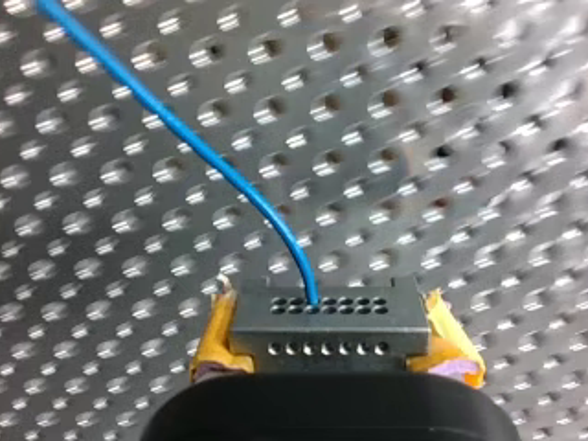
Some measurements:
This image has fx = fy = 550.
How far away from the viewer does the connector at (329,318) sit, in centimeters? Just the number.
12.3
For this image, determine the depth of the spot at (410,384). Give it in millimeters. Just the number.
85
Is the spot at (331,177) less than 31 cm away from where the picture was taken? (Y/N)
Y
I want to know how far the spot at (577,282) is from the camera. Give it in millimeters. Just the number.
210
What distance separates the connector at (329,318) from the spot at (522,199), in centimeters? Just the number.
11.1
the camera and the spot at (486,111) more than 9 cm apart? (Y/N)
Y
